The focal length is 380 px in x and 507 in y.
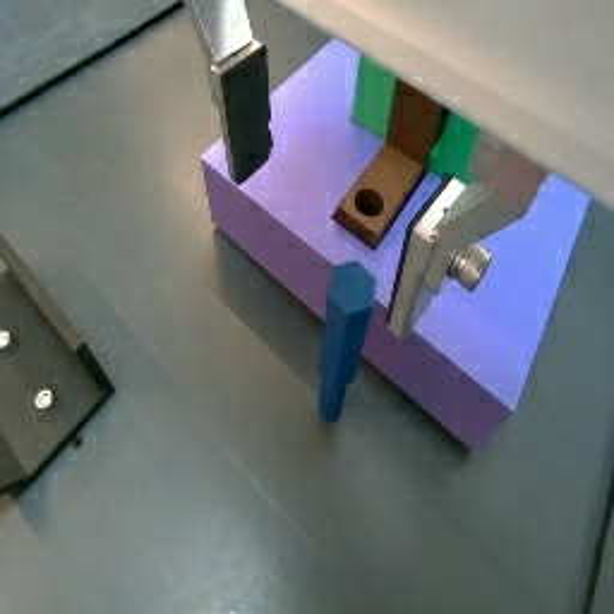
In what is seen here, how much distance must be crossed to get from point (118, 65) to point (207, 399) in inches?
12.60

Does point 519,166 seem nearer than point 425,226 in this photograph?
Yes

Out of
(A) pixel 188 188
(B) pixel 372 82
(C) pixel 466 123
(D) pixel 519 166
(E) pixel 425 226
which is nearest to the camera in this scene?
(D) pixel 519 166

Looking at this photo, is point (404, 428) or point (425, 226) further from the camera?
point (404, 428)

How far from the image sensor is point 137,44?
1.388ft

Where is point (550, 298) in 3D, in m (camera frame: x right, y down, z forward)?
(0.149, -0.004, 0.220)

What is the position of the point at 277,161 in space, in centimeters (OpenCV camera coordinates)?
(-1.6, -7.7, 26.4)

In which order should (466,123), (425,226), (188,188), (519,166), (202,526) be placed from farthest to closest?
(188,188)
(466,123)
(202,526)
(425,226)
(519,166)

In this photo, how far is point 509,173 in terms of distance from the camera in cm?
8.4

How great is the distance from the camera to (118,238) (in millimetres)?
300

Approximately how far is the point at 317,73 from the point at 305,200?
0.116m

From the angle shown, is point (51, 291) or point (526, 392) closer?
point (526, 392)

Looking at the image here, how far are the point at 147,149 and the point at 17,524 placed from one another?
245 mm

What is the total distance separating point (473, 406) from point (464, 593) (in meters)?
0.076

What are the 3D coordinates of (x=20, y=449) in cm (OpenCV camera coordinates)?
(-16.7, 6.4, 22.1)

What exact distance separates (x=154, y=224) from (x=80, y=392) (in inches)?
4.63

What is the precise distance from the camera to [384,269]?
226 mm

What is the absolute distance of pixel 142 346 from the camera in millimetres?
259

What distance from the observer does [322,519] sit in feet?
0.707

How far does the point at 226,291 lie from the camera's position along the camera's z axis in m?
0.282

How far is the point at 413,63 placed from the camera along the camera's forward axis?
0.234 feet

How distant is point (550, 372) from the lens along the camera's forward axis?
0.261m

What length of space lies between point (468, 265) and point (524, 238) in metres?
0.165
